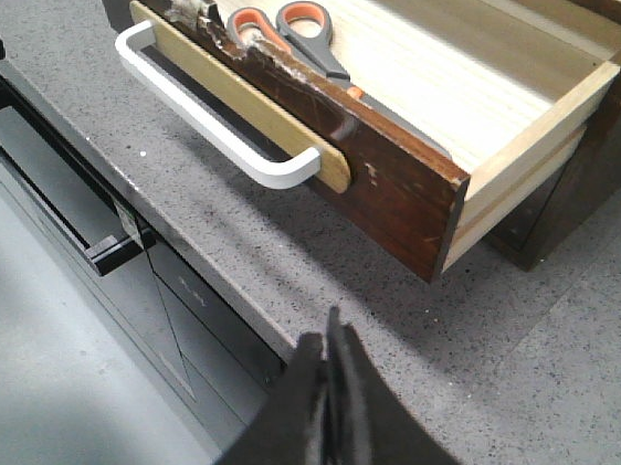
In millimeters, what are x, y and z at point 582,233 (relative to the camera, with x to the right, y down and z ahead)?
(223, 1, 444)

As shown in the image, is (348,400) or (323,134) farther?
(323,134)

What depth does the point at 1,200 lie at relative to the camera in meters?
1.615

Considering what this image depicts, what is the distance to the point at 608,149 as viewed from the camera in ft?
1.089

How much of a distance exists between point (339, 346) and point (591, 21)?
27.6 cm

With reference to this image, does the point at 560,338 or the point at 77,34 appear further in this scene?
the point at 77,34

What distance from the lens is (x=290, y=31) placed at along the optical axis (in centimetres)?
38.3

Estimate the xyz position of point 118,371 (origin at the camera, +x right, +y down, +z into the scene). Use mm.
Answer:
(-447, 324, 1291)

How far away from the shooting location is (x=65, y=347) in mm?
1328

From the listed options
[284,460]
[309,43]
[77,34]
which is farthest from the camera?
[77,34]

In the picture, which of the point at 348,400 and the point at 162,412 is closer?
the point at 348,400

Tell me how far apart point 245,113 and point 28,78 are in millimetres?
351

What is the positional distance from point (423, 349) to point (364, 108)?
19.9 cm

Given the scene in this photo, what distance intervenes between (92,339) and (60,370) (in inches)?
3.73

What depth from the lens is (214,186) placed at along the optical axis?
0.470 meters

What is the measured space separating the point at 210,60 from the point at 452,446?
0.272m

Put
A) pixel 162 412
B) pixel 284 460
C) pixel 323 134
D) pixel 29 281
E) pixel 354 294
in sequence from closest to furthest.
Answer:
pixel 284 460 < pixel 323 134 < pixel 354 294 < pixel 162 412 < pixel 29 281

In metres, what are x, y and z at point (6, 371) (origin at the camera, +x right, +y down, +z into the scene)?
(-0.705, 0.322, 1.291)

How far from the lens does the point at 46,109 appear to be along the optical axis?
1.808 ft

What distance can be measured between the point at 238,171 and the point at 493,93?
22.7 centimetres

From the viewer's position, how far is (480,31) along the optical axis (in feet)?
1.299

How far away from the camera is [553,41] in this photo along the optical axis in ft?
1.248

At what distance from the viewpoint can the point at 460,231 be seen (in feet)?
0.843
